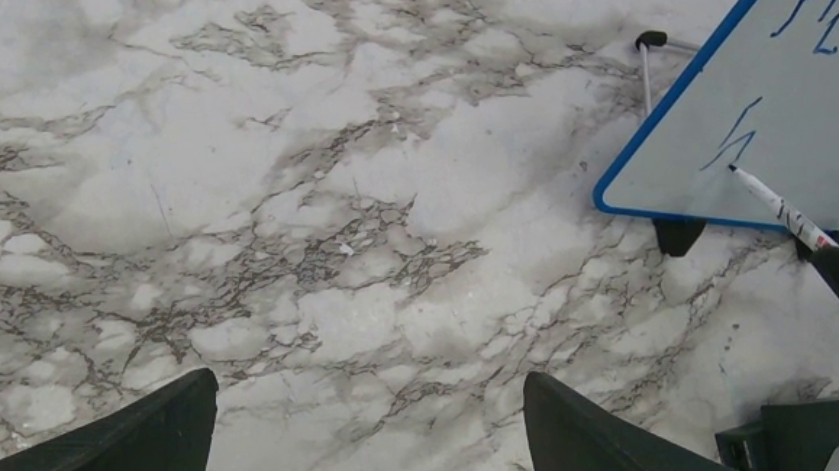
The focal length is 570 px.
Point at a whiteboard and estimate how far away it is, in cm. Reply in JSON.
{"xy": [761, 102], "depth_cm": 30.9}
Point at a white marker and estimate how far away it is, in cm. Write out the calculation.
Pixel: (793, 219)
Edges: (731, 165), (823, 245)
Size in pixels = sqrt((823 - 731)**2 + (245 - 165)**2) = 122 px
Actual size ~ 7.2 cm
Depth = focal length * actual size / size in pixels = 570 * 7.2 / 122 = 33.6 cm
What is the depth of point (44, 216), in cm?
28.4
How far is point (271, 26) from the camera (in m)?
0.340
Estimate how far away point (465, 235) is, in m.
0.358
